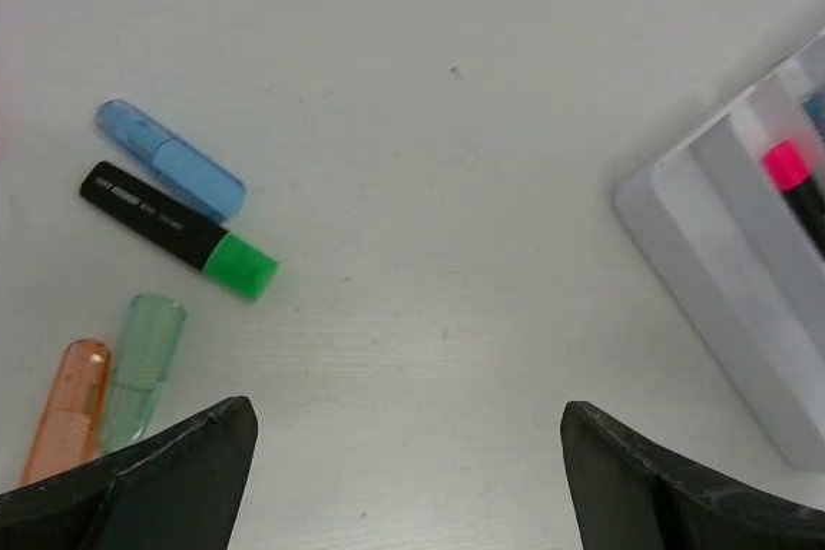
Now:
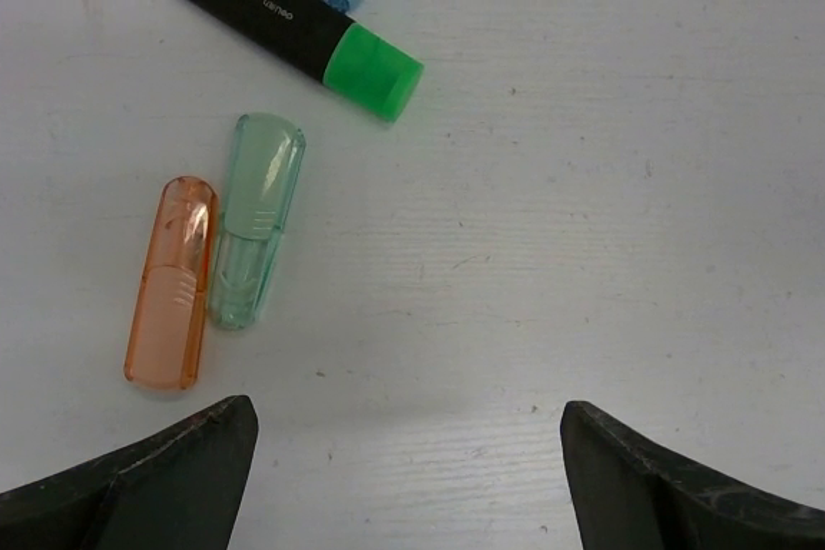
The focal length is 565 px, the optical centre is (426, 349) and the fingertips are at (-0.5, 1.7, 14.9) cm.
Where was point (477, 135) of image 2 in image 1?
[319, 310]
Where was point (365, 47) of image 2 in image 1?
[236, 249]
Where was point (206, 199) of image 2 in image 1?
[103, 357]
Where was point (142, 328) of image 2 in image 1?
[38, 461]
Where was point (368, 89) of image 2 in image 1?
[238, 278]
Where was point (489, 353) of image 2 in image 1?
[328, 472]
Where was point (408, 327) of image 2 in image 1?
[265, 453]
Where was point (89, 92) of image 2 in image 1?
[6, 272]
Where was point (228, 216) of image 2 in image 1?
[120, 371]
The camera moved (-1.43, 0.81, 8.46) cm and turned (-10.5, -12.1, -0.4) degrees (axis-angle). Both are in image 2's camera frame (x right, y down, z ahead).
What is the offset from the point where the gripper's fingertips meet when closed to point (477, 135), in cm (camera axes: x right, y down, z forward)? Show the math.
Same point in image 1: (319, 310)
Lens distortion: small
With the camera's turn undone = (319, 310) rotated by (10.5, 12.1, 0.4) degrees = (439, 204)
Disparity in y = 204 - 135 = 69 px
Pixels from centre = 204 - 349 = -145 px
Depth = (focal length × move down - pixels from centre × move ahead) / disparity = (565 × 0.81 - (-145) × 8.46) / 69 = (457.65 - (-1226.7)) / 69 = 1684.35 / 69 = 24.4 cm
Right of the camera = (x - centre x) × depth / focal length = (477 - 426) × 24.4 / 565 = 2.2 cm
Down from the camera = (y - centre y) × depth / focal length = (135 - 349) × 24.4 / 565 = -9.2 cm
From the fingertips = (right, down, depth) - fingertips = (2.2, -9.2, 24.4) - (-0.5, 1.7, 14.9) = (2.7, -10.9, 9.5) cm
Between the fingers? no
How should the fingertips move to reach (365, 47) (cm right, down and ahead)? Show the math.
Same point in image 1: (236, 249)
Lens distortion: small
With the camera's turn undone = (236, 249) rotated by (10.5, 12.1, 0.4) degrees = (357, 144)
Disparity in y = 144 - 47 = 97 px
Pixels from centre = 144 - 349 = -205 px
Depth = (focal length × move down - pixels from centre × move ahead) / disparity = (565 × 0.81 - (-205) × 8.46) / 97 = (457.65 - (-1734.3)) / 97 = 2191.95 / 97 = 22.6 cm
Right of the camera = (x - centre x) × depth / focal length = (365 - 426) × 22.6 / 565 = -2.4 cm
Down from the camera = (y - centre y) × depth / focal length = (47 - 349) × 22.6 / 565 = -12.1 cm
From the fingertips = (right, down, depth) - fingertips = (-2.4, -12.1, 22.6) - (-0.5, 1.7, 14.9) = (-1.9, -13.8, 7.7) cm
Between the fingers? no
